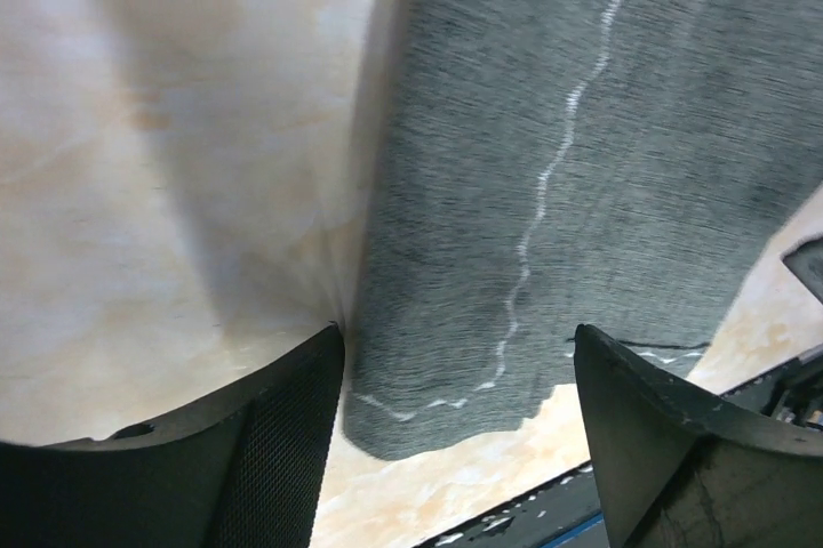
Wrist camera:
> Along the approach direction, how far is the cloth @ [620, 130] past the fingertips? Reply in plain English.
Measured along the approach axis, the fingertips are short of the cloth @ [620, 130] by 5.2 cm.
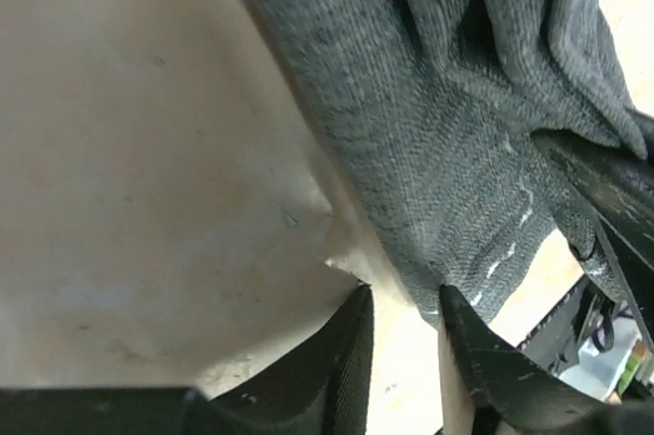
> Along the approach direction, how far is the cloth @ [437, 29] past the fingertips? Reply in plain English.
Measured along the approach axis, the fingertips are short of the cloth @ [437, 29] by 1.0 cm.
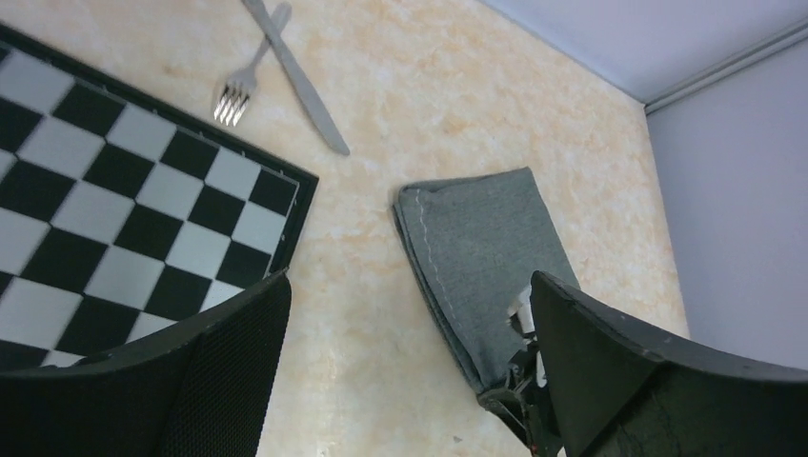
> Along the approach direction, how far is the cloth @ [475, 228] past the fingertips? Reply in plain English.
Measured along the approach axis, the fingertips are short of the cloth @ [475, 228] by 24.7 cm.
